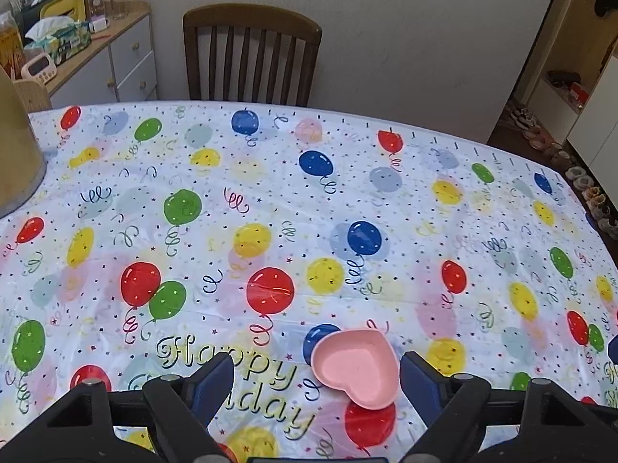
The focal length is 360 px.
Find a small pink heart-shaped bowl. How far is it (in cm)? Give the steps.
Location: (353, 369)
Edges: (343, 391), (380, 331)
Size in pixels = √((380 - 343)² + (391 - 331)²) = 70 px
Real size ≈ 6.1 cm
Distance from the camera = focal length · real size / size in pixels = 360 · 6.1 / 70 = 31.4 cm
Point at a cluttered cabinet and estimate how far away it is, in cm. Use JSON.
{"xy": [96, 50], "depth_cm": 60.1}
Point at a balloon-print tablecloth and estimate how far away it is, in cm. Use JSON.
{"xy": [274, 222], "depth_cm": 38.0}
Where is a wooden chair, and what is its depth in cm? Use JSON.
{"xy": [254, 18], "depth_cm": 84.6}
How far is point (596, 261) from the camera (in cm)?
43.9
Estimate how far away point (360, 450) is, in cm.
25.9
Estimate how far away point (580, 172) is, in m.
1.95
